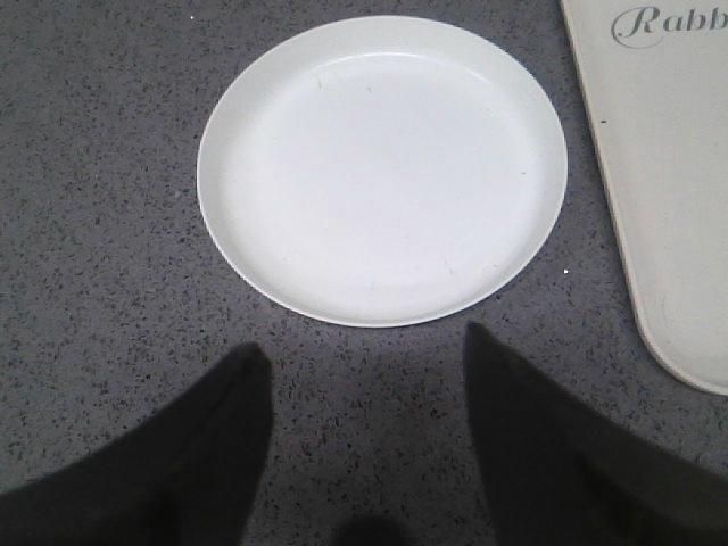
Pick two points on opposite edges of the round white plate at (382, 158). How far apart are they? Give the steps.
True size ≈ 18.3 cm
Edges: (198, 171), (565, 171)
Apparent size = 565 - 198 = 367 px
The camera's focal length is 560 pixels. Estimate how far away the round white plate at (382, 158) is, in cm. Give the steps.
Distance from the camera = focal length · true size / apparent size = 560 · 18.3 / 367 = 27.9 cm
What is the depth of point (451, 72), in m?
0.32
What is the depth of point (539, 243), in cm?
25.2
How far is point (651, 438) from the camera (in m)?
0.23
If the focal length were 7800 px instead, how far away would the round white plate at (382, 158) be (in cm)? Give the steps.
Distance from the camera = focal length · true size / apparent size = 7800 · 18.3 / 367 = 388.9 cm
